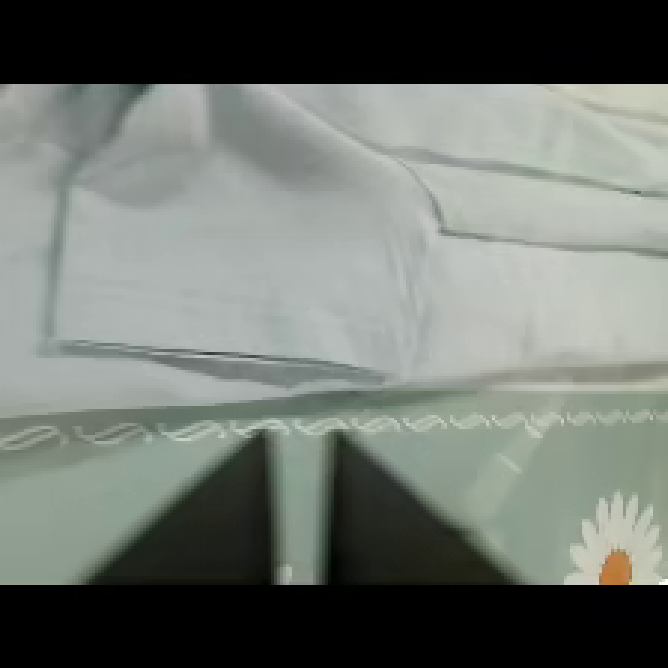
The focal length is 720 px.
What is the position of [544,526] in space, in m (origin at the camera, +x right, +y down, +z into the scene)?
(0.148, 0.115, 0.455)

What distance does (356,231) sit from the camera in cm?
36.1

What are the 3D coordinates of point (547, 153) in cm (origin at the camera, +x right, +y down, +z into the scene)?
(14.6, -11.9, 44.3)

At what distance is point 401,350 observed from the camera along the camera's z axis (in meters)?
0.38

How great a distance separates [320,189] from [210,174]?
2.35 inches

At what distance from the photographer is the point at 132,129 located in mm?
291

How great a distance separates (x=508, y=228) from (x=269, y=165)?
0.17m

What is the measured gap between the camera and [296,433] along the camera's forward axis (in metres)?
0.35

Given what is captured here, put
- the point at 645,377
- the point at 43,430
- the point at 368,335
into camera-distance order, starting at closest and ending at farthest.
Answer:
the point at 43,430 < the point at 368,335 < the point at 645,377

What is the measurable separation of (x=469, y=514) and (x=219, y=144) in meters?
0.25

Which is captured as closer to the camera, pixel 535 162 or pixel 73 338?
pixel 73 338

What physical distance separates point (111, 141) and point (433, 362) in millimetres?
205

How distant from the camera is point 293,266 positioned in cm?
34.1

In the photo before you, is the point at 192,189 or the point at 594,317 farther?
the point at 594,317

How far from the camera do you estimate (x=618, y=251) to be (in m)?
0.49

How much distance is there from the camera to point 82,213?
0.925ft

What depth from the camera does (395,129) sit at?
0.37m

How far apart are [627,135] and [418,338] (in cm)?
23.5

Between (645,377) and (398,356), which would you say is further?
(645,377)

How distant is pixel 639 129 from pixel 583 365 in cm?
17.3

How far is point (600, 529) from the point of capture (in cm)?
49.0

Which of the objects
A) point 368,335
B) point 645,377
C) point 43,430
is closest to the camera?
point 43,430

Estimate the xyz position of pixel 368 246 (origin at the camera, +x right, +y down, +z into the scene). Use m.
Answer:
(0.029, -0.051, 0.366)
